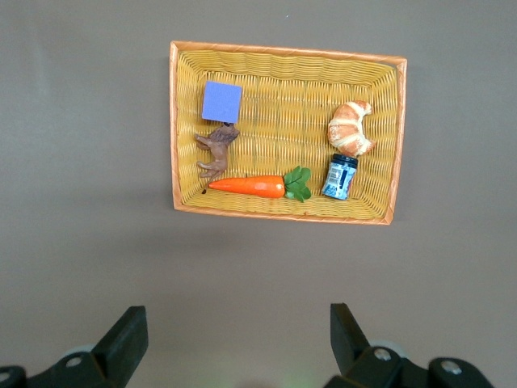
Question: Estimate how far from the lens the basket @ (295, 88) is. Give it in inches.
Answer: 22.7 in

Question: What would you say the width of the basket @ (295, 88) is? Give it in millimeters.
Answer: 392 mm

